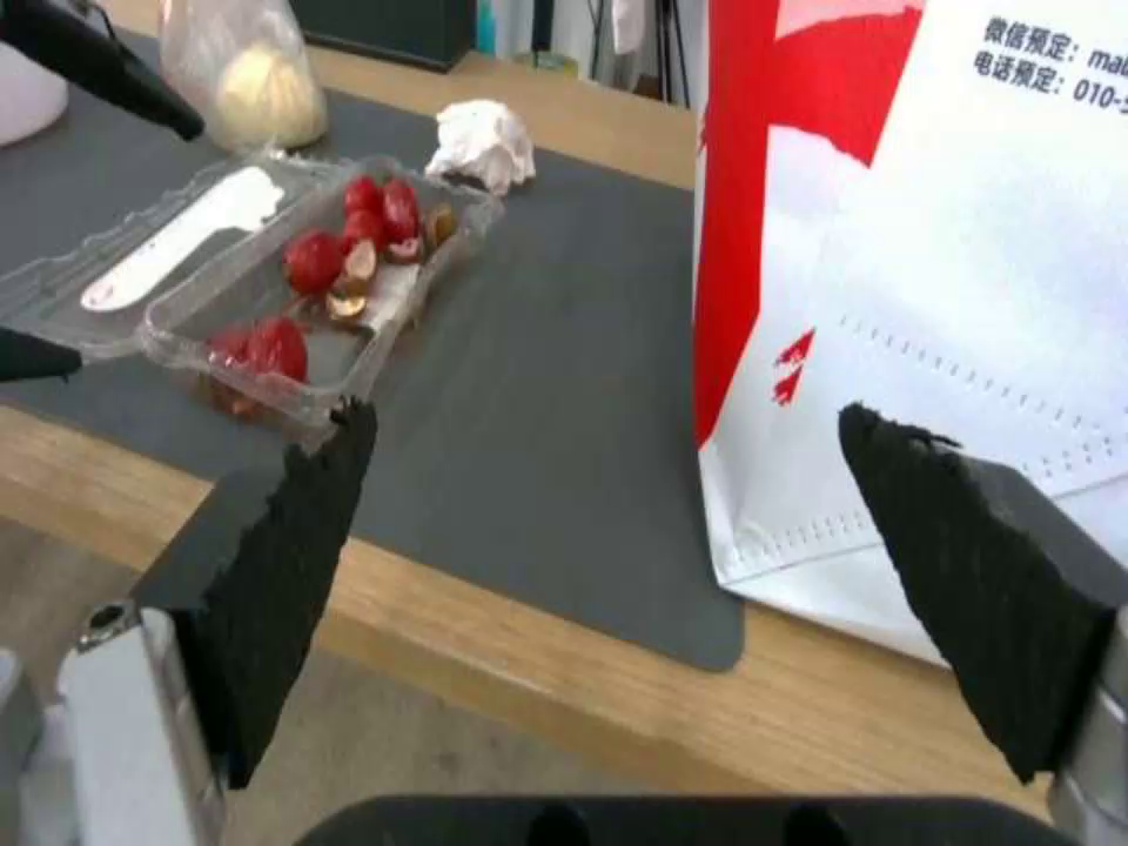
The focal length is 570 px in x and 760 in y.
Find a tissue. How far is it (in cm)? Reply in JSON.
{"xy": [483, 136], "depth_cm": 42.9}
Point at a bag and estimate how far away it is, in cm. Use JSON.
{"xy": [233, 54], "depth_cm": 41.1}
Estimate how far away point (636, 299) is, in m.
0.39
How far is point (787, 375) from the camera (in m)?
0.20
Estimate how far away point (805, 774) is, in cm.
19.5
